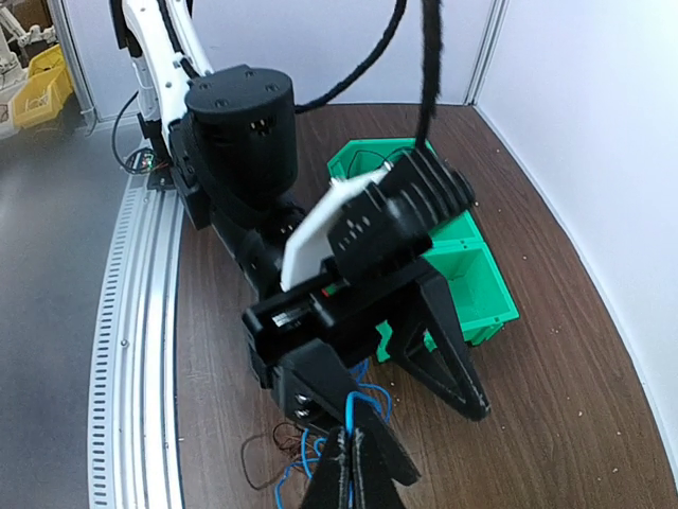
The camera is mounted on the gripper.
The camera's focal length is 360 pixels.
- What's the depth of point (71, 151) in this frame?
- 65.0 cm.
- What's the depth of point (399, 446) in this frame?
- 13.6 cm.
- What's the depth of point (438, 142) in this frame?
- 74.8 cm.
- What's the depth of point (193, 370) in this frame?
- 41.5 cm.
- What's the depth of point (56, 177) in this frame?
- 59.6 cm.
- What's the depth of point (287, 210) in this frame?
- 20.8 cm.
